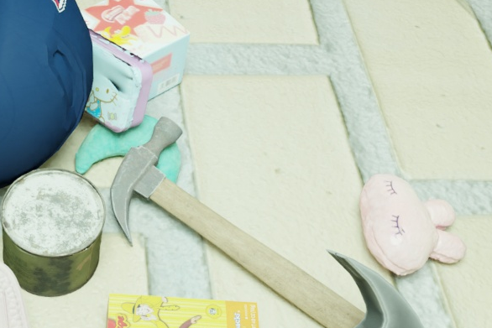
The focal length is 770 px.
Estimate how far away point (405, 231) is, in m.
0.714
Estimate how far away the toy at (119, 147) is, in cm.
77.8
